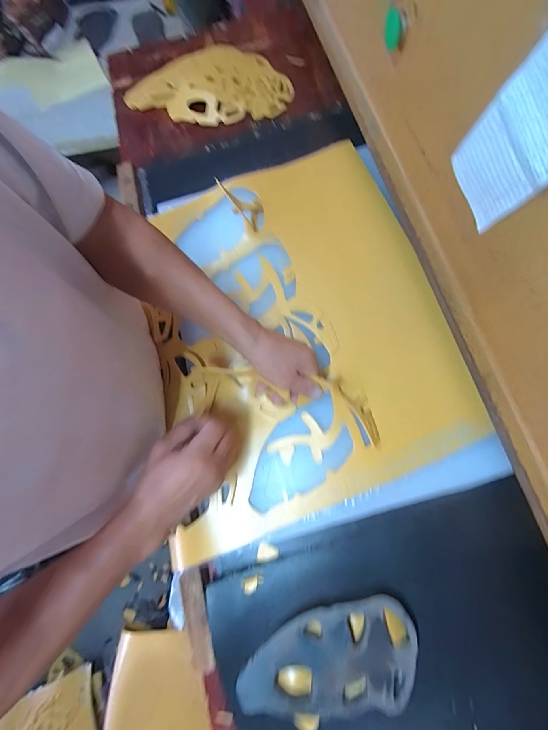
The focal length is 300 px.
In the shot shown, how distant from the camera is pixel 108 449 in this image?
1.076 feet

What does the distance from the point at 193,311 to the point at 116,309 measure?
0.097 meters

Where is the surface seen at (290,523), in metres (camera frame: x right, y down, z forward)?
(0.026, 0.218, 0.438)

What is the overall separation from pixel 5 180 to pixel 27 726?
66.59 inches

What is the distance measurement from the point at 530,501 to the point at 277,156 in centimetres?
71.1

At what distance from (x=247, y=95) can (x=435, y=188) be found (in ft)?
1.642

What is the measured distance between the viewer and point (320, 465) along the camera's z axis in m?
0.442

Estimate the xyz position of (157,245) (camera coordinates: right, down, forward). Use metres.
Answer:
(-0.131, -0.137, 0.348)

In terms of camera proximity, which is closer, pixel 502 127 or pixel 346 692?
pixel 502 127

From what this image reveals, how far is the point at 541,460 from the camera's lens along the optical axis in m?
0.348

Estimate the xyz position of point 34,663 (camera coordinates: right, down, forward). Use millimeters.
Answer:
(-200, 251, 294)

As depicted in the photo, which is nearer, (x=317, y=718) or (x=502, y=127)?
(x=502, y=127)

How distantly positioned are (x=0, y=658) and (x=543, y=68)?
0.640 m

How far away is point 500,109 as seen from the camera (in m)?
0.243

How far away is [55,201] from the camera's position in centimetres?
28.9

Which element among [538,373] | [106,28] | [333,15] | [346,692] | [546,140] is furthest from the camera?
[106,28]

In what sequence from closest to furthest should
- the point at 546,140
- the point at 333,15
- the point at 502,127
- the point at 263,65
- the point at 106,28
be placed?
the point at 546,140, the point at 502,127, the point at 333,15, the point at 263,65, the point at 106,28

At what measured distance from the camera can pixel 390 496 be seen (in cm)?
42.5

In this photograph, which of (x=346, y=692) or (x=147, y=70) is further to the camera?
(x=147, y=70)

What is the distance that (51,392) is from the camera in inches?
10.30

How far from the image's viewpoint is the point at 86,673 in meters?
1.173

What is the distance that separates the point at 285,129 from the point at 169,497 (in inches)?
28.06

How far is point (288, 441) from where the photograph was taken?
45.5 centimetres
